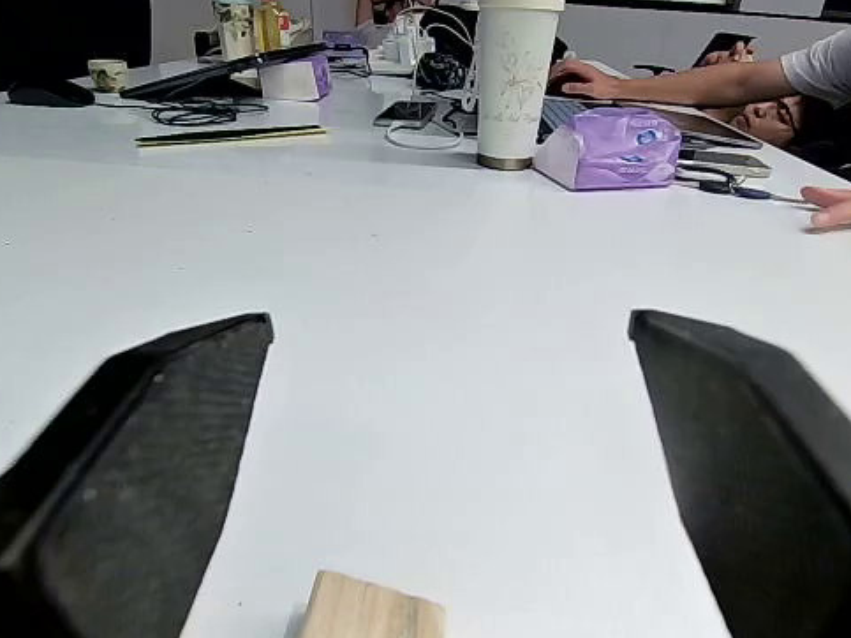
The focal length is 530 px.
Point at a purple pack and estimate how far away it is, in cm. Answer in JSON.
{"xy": [614, 148], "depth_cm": 51.1}
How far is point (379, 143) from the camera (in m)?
0.636
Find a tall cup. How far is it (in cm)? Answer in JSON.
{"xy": [517, 71], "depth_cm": 53.0}
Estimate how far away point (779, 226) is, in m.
0.484
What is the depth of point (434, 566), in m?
0.169
